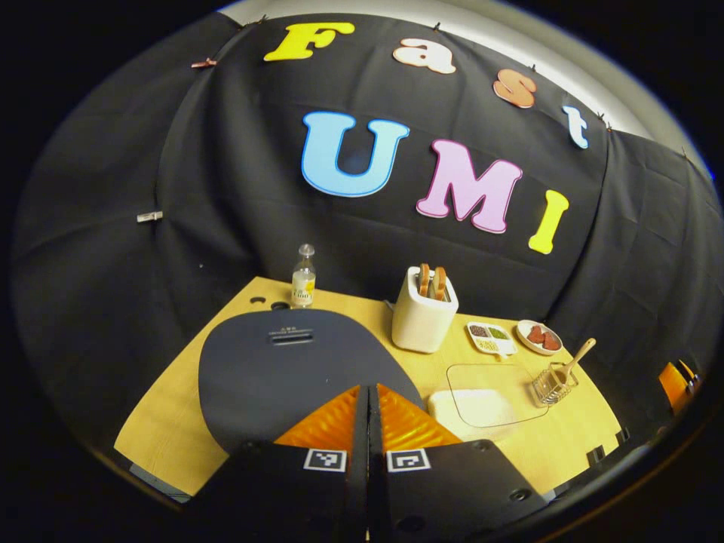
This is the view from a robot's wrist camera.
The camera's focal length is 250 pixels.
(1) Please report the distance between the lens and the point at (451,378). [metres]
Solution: Its depth is about 0.475 m.
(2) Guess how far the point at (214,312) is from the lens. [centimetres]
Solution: The depth is 80.7 cm.
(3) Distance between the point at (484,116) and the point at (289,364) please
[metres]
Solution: Somewhere around 0.943 m.
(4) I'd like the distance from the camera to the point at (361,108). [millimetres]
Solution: 607 mm.
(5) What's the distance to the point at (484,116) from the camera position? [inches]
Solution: Around 23.0 in.
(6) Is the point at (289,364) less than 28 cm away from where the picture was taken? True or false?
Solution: true
